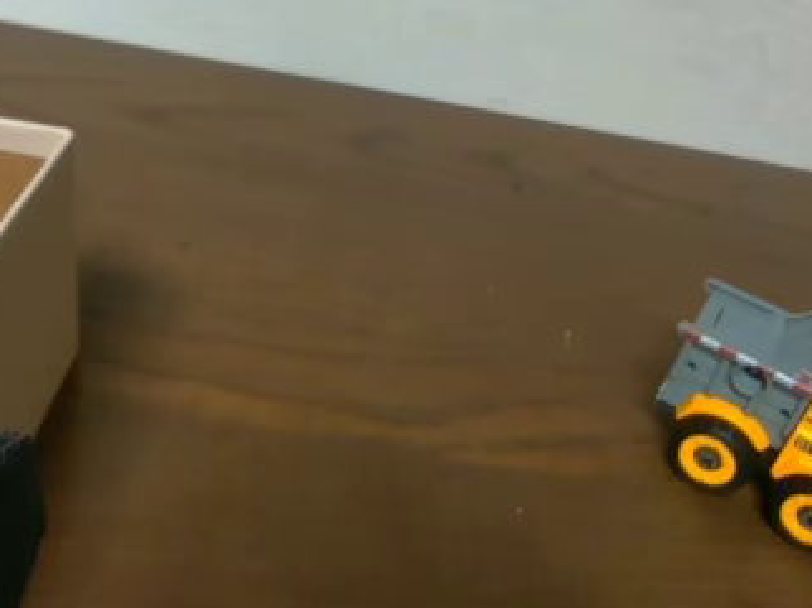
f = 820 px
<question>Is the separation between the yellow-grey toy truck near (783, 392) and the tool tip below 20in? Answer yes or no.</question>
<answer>Yes.</answer>
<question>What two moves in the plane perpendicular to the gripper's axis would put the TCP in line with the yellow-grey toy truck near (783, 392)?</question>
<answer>5.4in right and 4.8in down.</answer>
